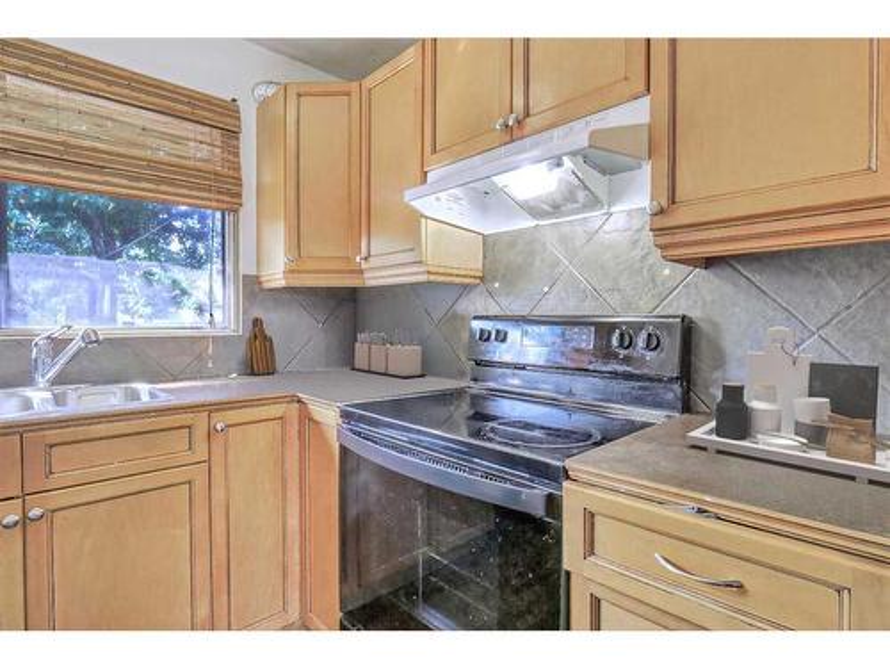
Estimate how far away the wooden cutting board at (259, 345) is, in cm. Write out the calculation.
Edge pixels: (259, 316), (259, 375)
True size ≈ 25.9 cm
Size in pixels = 375 - 316 = 59 px
Focal length ≈ 490 px
Distance from the camera = focal length · true size / size in pixels = 490 · 25.9 / 59 = 215.1 cm
